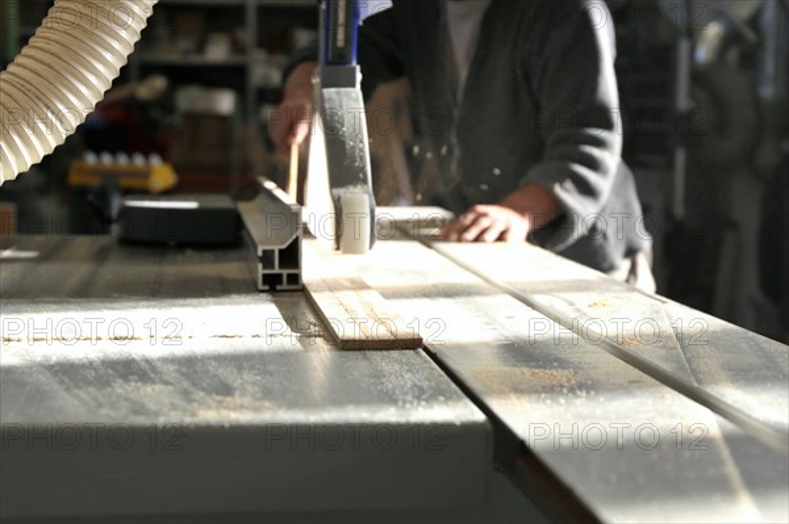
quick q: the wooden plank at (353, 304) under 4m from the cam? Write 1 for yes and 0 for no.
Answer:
1
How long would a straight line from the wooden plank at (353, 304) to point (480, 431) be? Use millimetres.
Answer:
About 380mm.
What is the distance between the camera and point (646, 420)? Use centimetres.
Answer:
About 143.4cm.
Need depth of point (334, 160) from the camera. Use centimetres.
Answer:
About 191.4cm.
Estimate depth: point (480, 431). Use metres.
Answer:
About 1.399m.
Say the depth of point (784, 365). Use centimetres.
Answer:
About 157.6cm.
